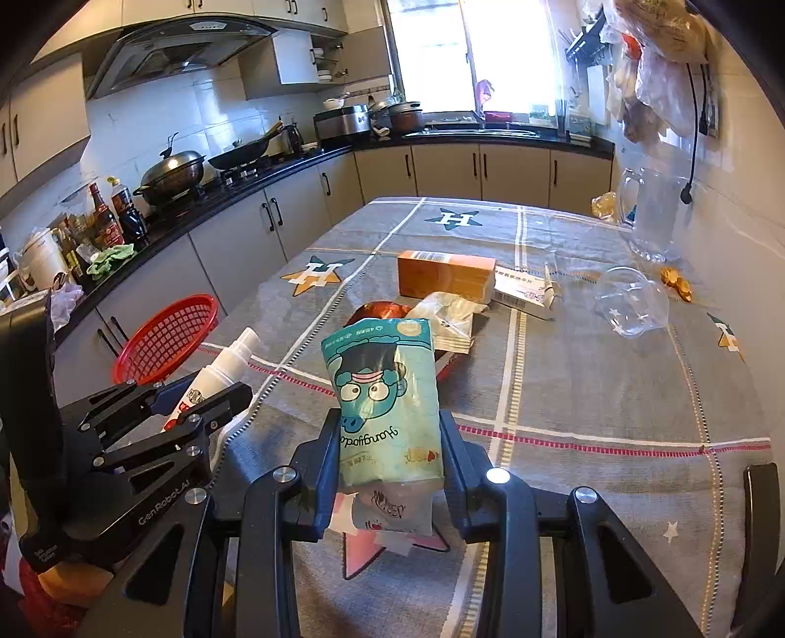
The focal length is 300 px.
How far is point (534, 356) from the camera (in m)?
0.251
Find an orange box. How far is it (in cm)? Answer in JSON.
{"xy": [423, 271], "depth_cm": 31.5}
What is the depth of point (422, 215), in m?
0.539
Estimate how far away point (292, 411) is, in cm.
24.0
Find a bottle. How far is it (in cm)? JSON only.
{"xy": [230, 364], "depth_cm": 17.5}
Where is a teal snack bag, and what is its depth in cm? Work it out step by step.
Pixel: (380, 362)
Edges: (341, 409), (438, 400)
Size in the image = sqrt((438 - 341)^2 + (409 - 400)^2) = 97 px
Actual size ≈ 3.6 cm
Distance = focal length * actual size / size in the image = 300 * 3.6 / 97 = 11.1 cm
